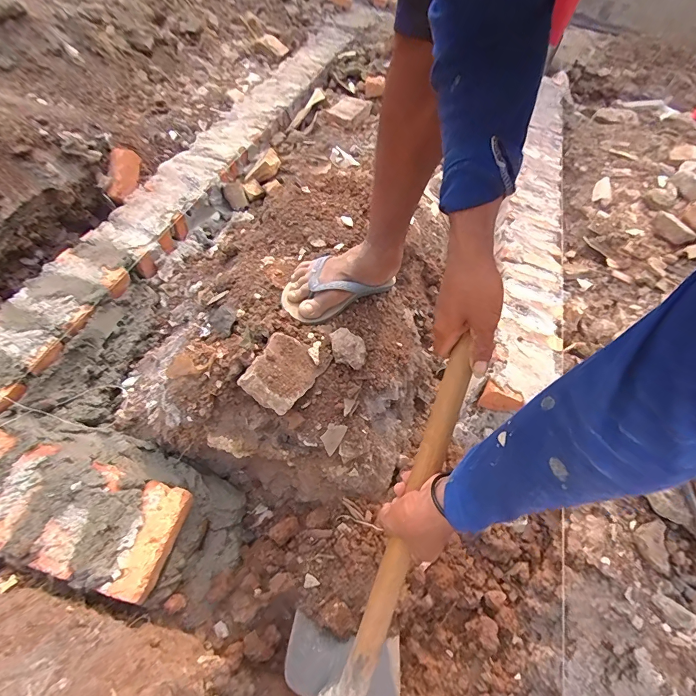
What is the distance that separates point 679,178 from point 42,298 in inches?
74.42

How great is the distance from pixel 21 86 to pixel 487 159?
1.59 metres

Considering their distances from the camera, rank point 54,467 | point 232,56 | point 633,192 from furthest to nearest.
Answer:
point 232,56 → point 633,192 → point 54,467

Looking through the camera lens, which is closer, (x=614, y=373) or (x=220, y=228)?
(x=614, y=373)

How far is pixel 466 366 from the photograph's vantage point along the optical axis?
17.96 inches

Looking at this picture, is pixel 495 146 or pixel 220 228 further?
pixel 220 228

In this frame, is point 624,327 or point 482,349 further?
point 624,327

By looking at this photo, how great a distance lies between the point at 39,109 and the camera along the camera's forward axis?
1193 millimetres

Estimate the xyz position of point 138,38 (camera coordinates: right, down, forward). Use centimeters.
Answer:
(-80.5, -118.9, 149.5)

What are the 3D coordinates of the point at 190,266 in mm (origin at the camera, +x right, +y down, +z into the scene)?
(-426, -220, 1048)

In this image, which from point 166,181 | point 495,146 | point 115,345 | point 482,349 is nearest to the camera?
point 495,146

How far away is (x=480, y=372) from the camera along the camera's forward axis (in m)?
0.45

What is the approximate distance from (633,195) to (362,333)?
1.21 m

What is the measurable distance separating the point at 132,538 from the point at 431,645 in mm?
572

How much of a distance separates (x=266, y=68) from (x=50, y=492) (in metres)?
1.88

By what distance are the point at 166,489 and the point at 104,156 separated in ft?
3.13

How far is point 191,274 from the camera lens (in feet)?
3.26

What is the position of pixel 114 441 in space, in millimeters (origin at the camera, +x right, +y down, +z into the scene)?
(-437, 176, 728)

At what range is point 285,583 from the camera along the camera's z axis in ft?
2.11

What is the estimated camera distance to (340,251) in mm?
815

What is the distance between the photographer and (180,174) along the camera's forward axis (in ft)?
3.81

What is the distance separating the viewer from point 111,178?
1.10 metres

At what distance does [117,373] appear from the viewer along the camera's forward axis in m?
0.87
